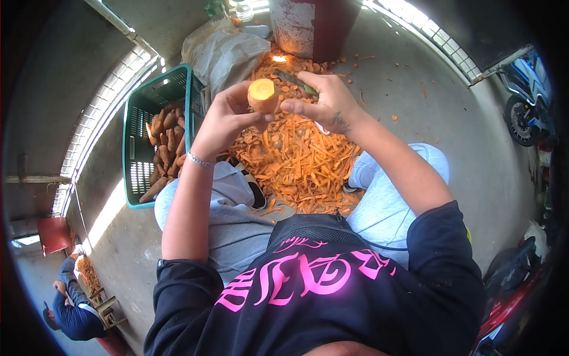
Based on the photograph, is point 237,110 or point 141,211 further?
point 141,211

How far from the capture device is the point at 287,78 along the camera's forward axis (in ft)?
0.753

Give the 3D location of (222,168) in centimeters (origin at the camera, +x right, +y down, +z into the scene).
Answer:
(-21.1, -3.5, 59.1)

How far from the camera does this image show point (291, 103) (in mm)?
218

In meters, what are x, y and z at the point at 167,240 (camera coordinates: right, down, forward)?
(-0.205, 0.106, 0.254)

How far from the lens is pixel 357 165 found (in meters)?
0.633

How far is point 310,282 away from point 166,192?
330 mm

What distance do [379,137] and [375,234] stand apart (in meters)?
0.225

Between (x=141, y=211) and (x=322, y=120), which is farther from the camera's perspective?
(x=141, y=211)

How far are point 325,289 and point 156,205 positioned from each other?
14.24 inches

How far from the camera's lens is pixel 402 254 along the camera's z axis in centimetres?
31.8

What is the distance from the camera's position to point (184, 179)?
0.245 metres

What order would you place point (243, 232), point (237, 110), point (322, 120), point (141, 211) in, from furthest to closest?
point (141, 211), point (243, 232), point (237, 110), point (322, 120)

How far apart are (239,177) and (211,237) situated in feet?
1.023

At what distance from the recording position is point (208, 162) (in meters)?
0.252

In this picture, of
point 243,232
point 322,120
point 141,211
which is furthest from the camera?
point 141,211

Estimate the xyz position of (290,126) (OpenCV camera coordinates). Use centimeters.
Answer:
(1.6, -18.6, 64.0)

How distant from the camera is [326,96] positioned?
0.757 feet

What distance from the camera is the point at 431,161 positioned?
0.945 feet

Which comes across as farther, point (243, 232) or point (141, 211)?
point (141, 211)

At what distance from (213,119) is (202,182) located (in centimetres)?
9.3

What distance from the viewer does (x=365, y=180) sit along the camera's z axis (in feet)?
1.924

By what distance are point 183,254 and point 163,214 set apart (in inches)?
4.31
